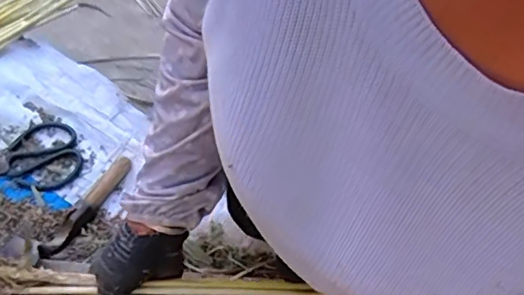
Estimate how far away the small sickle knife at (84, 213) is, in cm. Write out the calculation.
Edges: (130, 160), (40, 258)
Actual size across the view ≈ 18.0 cm
Apparent size = √((130 - 40)² + (258 - 160)²) = 133 px
Focal length ≈ 540 px
Depth = focal length × actual size / apparent size = 540 × 18.0 / 133 = 73.1 cm
